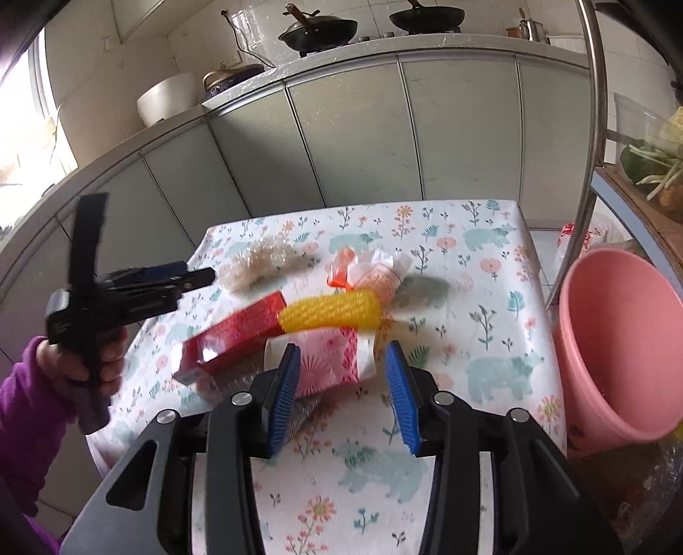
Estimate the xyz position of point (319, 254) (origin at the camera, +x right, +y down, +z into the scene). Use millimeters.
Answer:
(-28, -35, 329)

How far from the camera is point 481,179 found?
813 millimetres

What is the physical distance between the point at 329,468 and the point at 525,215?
1.10 m

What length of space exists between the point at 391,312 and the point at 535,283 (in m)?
0.15

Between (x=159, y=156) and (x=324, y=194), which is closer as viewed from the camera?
(x=159, y=156)

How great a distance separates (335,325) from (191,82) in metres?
1.37

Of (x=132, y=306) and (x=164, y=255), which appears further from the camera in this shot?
(x=164, y=255)

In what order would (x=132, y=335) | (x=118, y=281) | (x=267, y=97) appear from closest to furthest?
(x=118, y=281)
(x=132, y=335)
(x=267, y=97)

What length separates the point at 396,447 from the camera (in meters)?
0.15

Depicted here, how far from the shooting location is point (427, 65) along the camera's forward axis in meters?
0.57

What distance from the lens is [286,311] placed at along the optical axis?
211 millimetres

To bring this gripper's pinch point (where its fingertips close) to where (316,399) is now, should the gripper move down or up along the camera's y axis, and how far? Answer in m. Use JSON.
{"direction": "down", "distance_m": 0.051}

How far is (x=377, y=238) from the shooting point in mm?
322

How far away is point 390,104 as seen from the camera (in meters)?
0.71

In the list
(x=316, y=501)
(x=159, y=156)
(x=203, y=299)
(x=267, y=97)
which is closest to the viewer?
(x=316, y=501)

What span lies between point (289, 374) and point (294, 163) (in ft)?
3.26

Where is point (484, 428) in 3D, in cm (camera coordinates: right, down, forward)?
(4.3, 4.4, 6.2)

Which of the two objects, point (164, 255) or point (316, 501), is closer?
point (316, 501)

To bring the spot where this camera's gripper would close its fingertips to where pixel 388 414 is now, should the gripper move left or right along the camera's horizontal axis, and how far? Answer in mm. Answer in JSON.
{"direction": "right", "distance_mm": 32}

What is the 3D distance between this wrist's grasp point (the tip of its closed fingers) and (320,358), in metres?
0.06

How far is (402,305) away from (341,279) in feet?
0.20

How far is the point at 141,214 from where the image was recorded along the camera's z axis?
0.62 m

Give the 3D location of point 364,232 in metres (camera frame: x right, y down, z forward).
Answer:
(0.029, -0.064, 0.335)

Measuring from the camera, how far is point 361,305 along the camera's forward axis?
0.18 meters

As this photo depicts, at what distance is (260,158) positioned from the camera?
945 mm

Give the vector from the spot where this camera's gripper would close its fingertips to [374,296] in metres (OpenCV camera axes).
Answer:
(0.022, -0.026, 0.059)

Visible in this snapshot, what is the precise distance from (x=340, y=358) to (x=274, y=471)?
0.341 ft
